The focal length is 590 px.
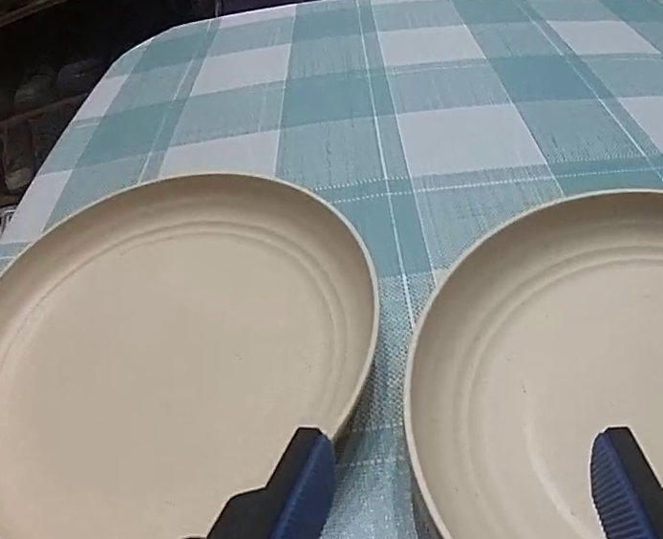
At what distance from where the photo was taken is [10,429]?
8.51 inches

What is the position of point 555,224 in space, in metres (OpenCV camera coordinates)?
(0.089, -0.019, 0.222)

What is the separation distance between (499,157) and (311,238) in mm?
123

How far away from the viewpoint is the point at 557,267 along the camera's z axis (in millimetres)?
221

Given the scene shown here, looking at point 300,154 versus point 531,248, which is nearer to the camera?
point 531,248

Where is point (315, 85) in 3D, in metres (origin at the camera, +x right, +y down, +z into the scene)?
(-0.015, -0.131, 0.409)

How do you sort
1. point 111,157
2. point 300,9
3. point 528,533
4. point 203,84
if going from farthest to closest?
point 300,9 → point 203,84 → point 111,157 → point 528,533

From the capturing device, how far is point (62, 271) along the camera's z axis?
278mm

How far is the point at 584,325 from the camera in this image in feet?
0.674

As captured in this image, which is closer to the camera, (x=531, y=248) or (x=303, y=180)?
(x=531, y=248)

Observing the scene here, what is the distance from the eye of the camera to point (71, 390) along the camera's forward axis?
23.3 cm

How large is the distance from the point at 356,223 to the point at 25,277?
17.1 centimetres

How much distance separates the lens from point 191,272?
271 millimetres

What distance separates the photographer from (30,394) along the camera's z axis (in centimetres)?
23.1

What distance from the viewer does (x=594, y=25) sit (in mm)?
448

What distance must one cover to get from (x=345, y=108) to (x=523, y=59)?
0.146 metres

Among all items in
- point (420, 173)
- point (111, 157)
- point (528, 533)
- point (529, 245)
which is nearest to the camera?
point (528, 533)

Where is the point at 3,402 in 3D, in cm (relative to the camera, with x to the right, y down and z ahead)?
(-14.9, 5.5, 22.7)

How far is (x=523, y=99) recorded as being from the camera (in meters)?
0.358

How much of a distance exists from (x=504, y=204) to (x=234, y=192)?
0.134 m

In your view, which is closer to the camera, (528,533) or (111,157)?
(528,533)

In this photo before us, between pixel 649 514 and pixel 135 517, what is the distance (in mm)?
170

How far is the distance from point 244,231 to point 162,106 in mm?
198
